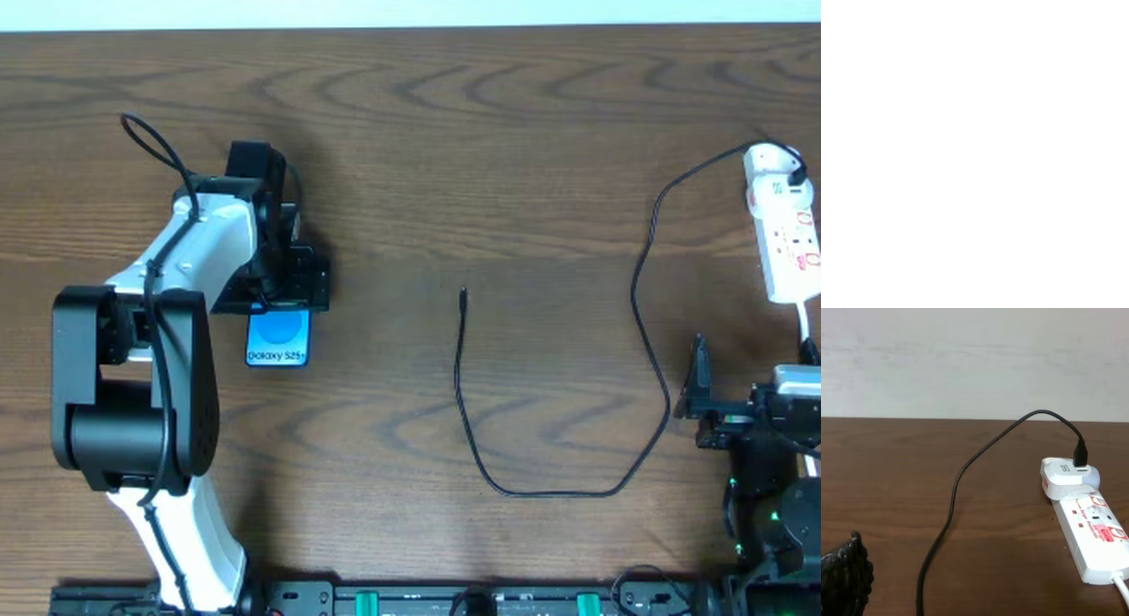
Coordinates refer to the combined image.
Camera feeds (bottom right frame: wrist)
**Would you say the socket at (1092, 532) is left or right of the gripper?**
The side of the gripper that the socket at (1092, 532) is on is the right.

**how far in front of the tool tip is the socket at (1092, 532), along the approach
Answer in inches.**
In the pointing direction, the distance still to close between the jaws and the socket at (1092, 532) is 6.6 inches.

